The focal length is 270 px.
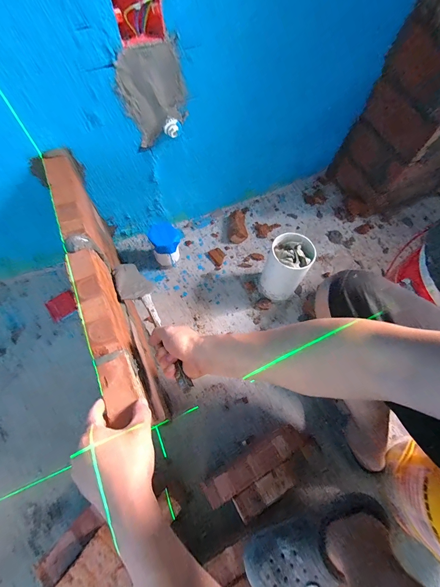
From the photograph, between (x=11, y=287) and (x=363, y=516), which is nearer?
(x=363, y=516)

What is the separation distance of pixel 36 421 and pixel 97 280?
1.503 ft

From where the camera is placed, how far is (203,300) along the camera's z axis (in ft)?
2.66

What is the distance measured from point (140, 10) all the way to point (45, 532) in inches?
39.54

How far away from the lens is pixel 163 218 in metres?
0.85

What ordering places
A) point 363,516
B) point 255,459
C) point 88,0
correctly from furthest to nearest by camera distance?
point 255,459 > point 363,516 > point 88,0

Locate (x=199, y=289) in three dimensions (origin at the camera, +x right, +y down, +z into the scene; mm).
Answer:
(-64, -12, 823)

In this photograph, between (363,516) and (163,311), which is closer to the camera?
(363,516)

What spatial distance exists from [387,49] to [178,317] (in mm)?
886

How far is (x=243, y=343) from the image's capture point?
0.37 meters

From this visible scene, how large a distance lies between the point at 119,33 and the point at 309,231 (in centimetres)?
72.2

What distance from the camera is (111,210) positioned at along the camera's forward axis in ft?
2.47

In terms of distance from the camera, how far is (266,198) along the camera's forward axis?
973 mm

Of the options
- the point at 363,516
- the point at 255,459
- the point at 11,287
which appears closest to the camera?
the point at 363,516

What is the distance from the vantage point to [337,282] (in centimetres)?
41.4

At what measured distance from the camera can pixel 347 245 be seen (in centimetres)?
92.3

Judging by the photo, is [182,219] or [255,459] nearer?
[255,459]

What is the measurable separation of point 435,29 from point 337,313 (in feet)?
2.32

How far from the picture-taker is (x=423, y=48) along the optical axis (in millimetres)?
626

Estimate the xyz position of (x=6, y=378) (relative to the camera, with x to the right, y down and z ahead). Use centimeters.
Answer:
(-54.9, 21.8, 68.7)

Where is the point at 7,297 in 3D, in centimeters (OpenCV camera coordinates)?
(-61.9, 1.1, 78.0)

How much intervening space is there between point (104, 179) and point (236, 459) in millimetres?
717

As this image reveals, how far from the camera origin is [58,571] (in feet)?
1.57
